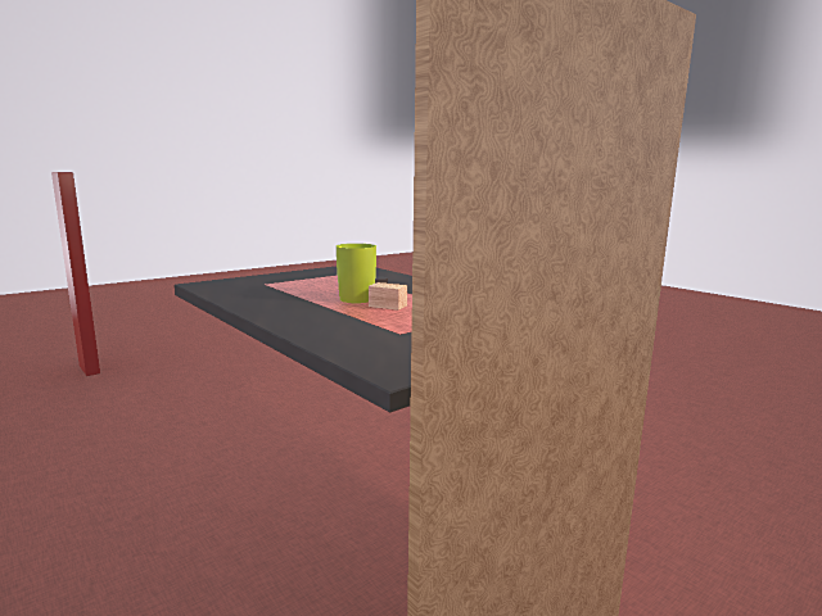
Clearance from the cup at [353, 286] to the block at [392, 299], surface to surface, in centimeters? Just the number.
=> 1.5
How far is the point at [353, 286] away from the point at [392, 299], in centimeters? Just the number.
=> 9.9
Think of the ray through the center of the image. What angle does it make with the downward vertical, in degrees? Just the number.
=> 76
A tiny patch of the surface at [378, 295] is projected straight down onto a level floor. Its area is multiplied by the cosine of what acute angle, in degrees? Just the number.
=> 90
